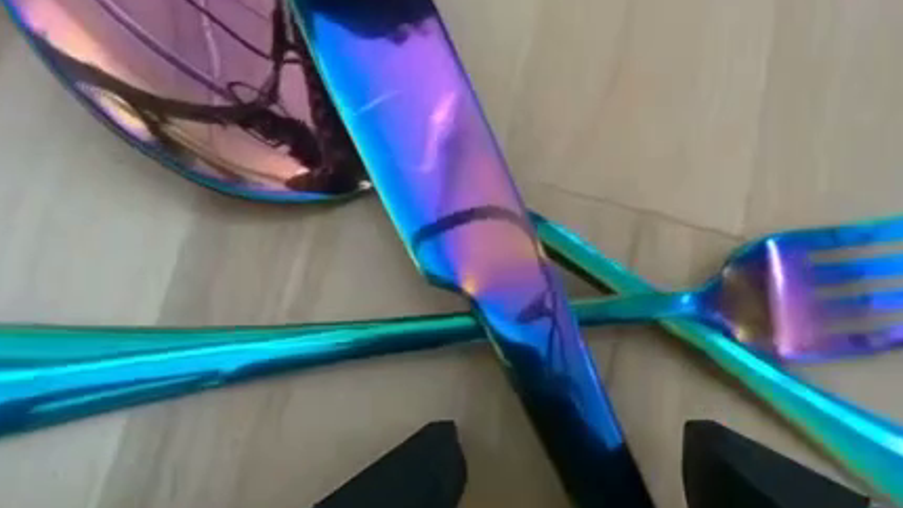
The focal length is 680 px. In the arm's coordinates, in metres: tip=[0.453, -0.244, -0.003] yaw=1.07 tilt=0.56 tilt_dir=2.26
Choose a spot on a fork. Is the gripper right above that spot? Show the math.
Fork: at (786, 303)
Spot straight below the gripper: (572, 459)
Offset right in the image ≈ 0.035 m
Offset up in the image ≈ 0.026 m
Image right, in the arm's axes = (cos(yaw), sin(yaw)) = (cos(1.07), sin(1.07)) = (0.480, 0.877)
Image up, in the arm's axes = (-sin(yaw), cos(yaw)) = (-0.877, 0.480)
Move = offset right × image right + offset up × image up = 0.035 × (0.480, 0.877) + 0.026 × (-0.877, 0.480) = (-0.006, 0.043) m
Goal = tip + move = (0.453, -0.244) + (-0.006, 0.043) = (0.447, -0.201) m
Distance to move = √((-0.006)² + 0.043²) = 0.043 m
Lined up (within 0.02 m)? 0.043 ≥ 0.02, so no
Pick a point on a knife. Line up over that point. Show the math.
Knife: at (526, 315)
Spot straight below the gripper: (572, 459)
Offset right in the image ≈ -0.011 m
Offset up in the image ≈ 0.020 m
Image right, in the arm's axes = (cos(yaw), sin(yaw)) = (cos(1.07), sin(1.07)) = (0.480, 0.877)
Image up, in the arm's axes = (-sin(yaw), cos(yaw)) = (-0.877, 0.480)
Move = offset right × image right + offset up × image up = -0.011 × (0.480, 0.877) + 0.020 × (-0.877, 0.480) = (-0.023, 0.000) m
Goal = tip + move = (0.453, -0.244) + (-0.023, 0.000) = (0.430, -0.244) m
Distance to move = √((-0.023)² + 0.000²) = 0.023 m
Lined up before moving (within 0.02 m)? 0.023 ≥ 0.02, so no
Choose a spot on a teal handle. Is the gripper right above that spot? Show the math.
Teal handle: at (108, 366)
Spot straight below the gripper: (572, 459)
Offset right in the image ≈ -0.069 m
Offset up in the image ≈ 0.014 m
Image right, in the arm's axes = (cos(yaw), sin(yaw)) = (cos(1.07), sin(1.07)) = (0.480, 0.877)
Image up, in the arm's axes = (-sin(yaw), cos(yaw)) = (-0.877, 0.480)
Move = offset right × image right + offset up × image up = -0.069 × (0.480, 0.877) + 0.014 × (-0.877, 0.480) = (-0.045, -0.054) m
Goal = tip + move = (0.453, -0.244) + (-0.045, -0.054) = (0.408, -0.298) m
Distance to move = √((-0.045)² + (-0.054)²) = 0.070 m
Lined up (within 0.02 m)? 0.070 ≥ 0.02, so no
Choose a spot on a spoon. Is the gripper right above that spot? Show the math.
Spoon: at (169, 82)
Spot straight below the gripper: (572, 459)
Offset right in the image ≈ -0.061 m
Offset up in the image ≈ 0.052 m
Image right, in the arm's axes = (cos(yaw), sin(yaw)) = (cos(1.07), sin(1.07)) = (0.480, 0.877)
Image up, in the arm's axes = (-sin(yaw), cos(yaw)) = (-0.877, 0.480)
Move = offset right × image right + offset up × image up = -0.061 × (0.480, 0.877) + 0.052 × (-0.877, 0.480) = (-0.075, -0.029) m
Goal = tip + move = (0.453, -0.244) + (-0.075, -0.029) = (0.378, -0.273) m
Distance to move = √((-0.075)² + (-0.029)²) = 0.080 m
Lined up (within 0.02 m)? 0.080 ≥ 0.02, so no
